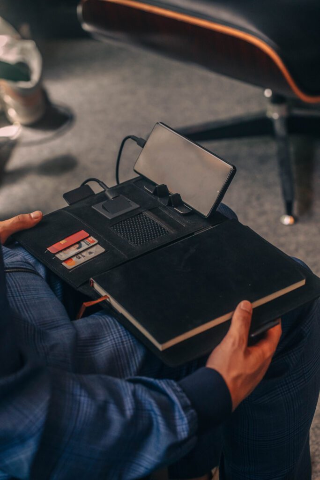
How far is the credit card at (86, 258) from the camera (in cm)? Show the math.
Edge pixels: (65, 267), (102, 247)
True size parallel to the image plane: about 5.0 cm
Size in pixels = sqrt((102 - 65)^2 + (267 - 247)^2) = 42 px
Focal length: about 1320 px
Distance from the camera = focal length * true size / size in pixels = 1320 * 5.0 / 42 = 157.1 cm
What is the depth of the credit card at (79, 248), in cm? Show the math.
Edge pixels: (58, 258), (95, 239)
True size parallel to the image plane: about 5.0 cm
Size in pixels = sqrt((95 - 58)^2 + (258 - 239)^2) = 42 px
Distance from the camera = focal length * true size / size in pixels = 1320 * 5.0 / 42 = 157.1 cm
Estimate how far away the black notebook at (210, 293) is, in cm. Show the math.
Edge pixels: (93, 286), (304, 278)
True size parallel to the image plane: about 24.1 cm
Size in pixels = sqrt((304 - 93)^2 + (286 - 278)^2) = 211 px
Distance from the camera = focal length * true size / size in pixels = 1320 * 24.1 / 211 = 150.8 cm
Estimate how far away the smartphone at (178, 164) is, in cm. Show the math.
Edge pixels: (144, 146), (224, 195)
True size parallel to the image plane: about 11.9 cm
Size in pixels = sqrt((224 - 144)^2 + (195 - 146)^2) = 94 px
Distance from the camera = focal length * true size / size in pixels = 1320 * 11.9 / 94 = 167.1 cm
